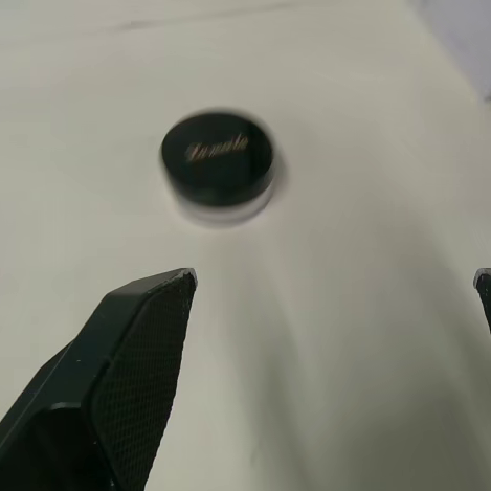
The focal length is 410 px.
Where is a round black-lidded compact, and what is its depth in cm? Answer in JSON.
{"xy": [218, 154], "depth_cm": 19.2}
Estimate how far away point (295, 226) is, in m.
0.200
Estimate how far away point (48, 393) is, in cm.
5.6
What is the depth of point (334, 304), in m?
0.178
